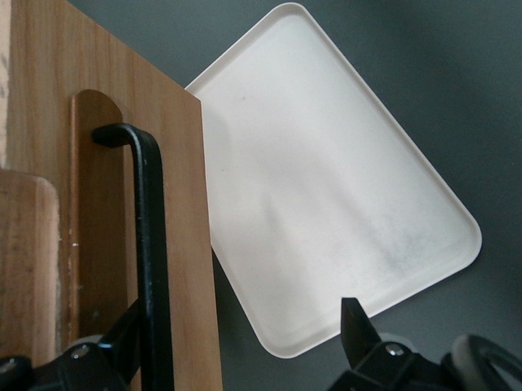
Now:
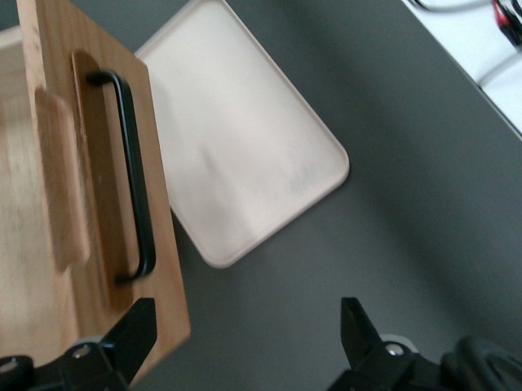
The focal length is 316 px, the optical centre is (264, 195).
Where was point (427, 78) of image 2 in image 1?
out of view
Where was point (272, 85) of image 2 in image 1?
[367, 121]
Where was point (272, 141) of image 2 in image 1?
[362, 196]
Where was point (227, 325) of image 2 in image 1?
out of view
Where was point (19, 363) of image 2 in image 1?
on the gripper
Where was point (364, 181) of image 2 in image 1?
[506, 269]
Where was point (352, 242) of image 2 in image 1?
hidden
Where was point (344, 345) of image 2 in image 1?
on the gripper
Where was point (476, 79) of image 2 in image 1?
out of view
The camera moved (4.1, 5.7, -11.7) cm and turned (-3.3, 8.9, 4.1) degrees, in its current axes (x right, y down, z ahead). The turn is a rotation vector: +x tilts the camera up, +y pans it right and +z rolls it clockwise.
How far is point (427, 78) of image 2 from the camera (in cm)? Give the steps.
Match in image 1: out of view, so can't triangulate
Depth ≈ 43.0 cm
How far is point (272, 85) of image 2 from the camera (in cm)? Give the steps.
Match in image 1: (367, 121)
Lens distortion: small
With the camera's turn undone = (367, 121) rotated by (3.3, -8.9, -4.1) degrees = (310, 99)
Shift in x = 310 − 272 = 38 px
Pixels from centre = 310 − 264 = 46 px
Depth = (focal length × move right − pixels from centre × move ahead) ÷ shift = (316 × 4.1 − 46 × (-11.7)) ÷ 38 = (1295.6 − (-538.2)) ÷ 38 = 1833.8 ÷ 38 = 48.3 cm
